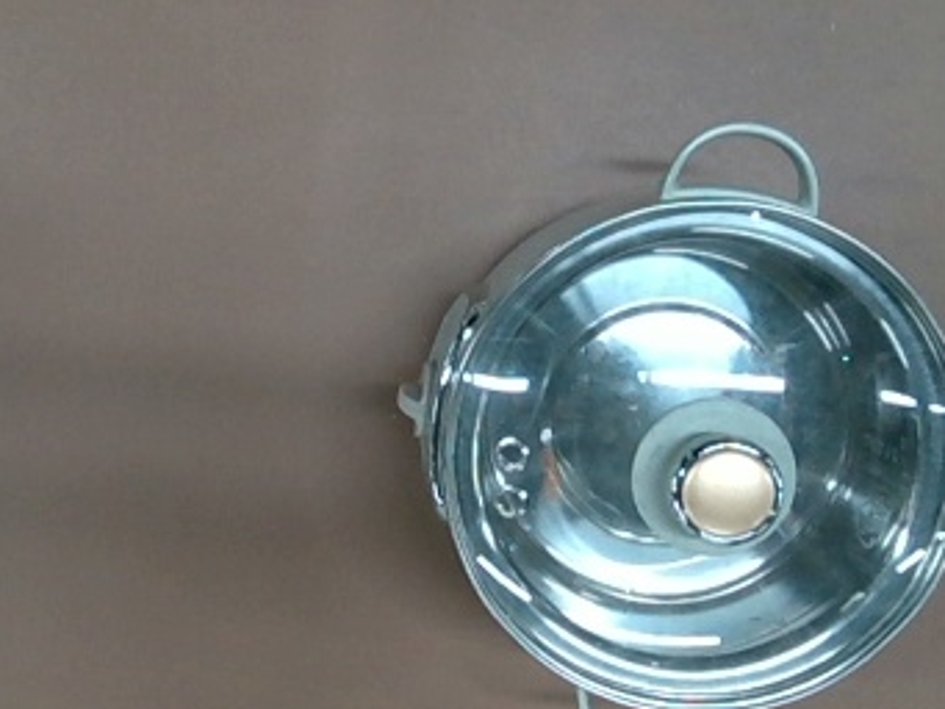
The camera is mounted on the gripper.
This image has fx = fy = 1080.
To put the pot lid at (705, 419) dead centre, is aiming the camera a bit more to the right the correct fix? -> Yes.
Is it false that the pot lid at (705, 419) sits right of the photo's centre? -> No.
